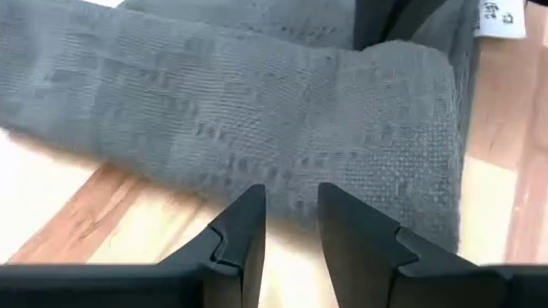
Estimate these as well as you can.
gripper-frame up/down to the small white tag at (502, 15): 2 inches up
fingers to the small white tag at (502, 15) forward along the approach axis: 6 inches
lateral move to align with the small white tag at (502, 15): 6 inches right
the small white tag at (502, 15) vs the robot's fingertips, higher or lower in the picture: higher
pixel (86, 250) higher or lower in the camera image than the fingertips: lower
